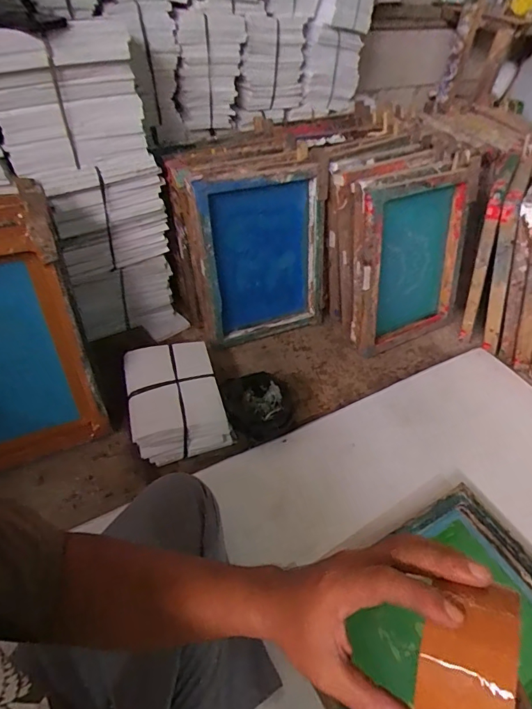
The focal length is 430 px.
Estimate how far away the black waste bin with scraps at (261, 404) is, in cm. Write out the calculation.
Opposite edges: (250, 374), (268, 441)
Actual size ≈ 17.0 cm
Size in the image = √((268 - 250)² + (441 - 374)²) = 69 px
Distance = focal length · actual size / size in the image = 430 · 17.0 / 69 = 105.9 cm
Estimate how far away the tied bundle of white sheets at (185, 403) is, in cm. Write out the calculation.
Opposite edges: (156, 345), (189, 458)
Actual size ≈ 28.4 cm
Size in the image = √((189 - 156)² + (458 - 345)²) = 118 px
Distance = focal length · actual size / size in the image = 430 · 28.4 / 118 = 103.5 cm
